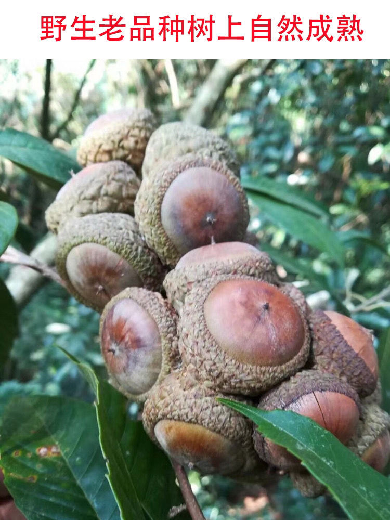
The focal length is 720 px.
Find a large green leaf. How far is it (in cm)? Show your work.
Pixel: (301, 226)
Edges: (250, 194), (343, 253)
Size in the image = √((343 - 250)² + (253 - 194)²) = 110 px
Actual size ≈ 3.0 cm
Depth = focal length × actual size / size in the image = 720 × 3.0 / 110 = 19.6 cm
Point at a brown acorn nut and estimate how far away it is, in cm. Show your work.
Pixel: (242, 334)
Edges: (181, 315), (308, 354)
Size in the image = √((308 - 181)² + (354 - 315)²) = 133 px
Actual size ≈ 2.5 cm
Depth = focal length × actual size / size in the image = 720 × 2.5 / 133 = 13.5 cm
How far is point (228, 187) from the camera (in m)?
0.15
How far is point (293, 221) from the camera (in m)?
0.20
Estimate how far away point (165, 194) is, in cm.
15.2
